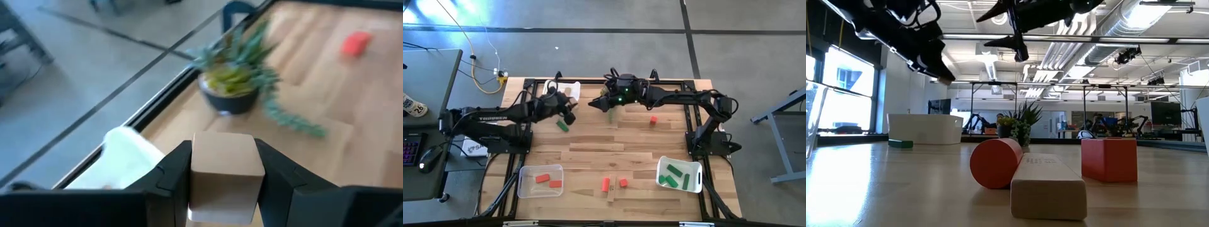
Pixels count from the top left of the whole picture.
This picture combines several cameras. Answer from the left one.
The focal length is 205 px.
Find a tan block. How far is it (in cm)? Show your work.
Pixel: (227, 167)
Endpoints: (191, 176), (262, 180)
Apparent size = √((262 - 191)² + (180 - 176)²) = 71 px
True size ≈ 2.8 cm
Depth = focal length × true size / apparent size = 205 × 2.8 / 71 = 8.1 cm
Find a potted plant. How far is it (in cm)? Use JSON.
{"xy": [236, 79], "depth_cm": 28.3}
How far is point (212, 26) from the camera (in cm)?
255.4
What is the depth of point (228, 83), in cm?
28.0
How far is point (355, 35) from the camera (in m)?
0.384
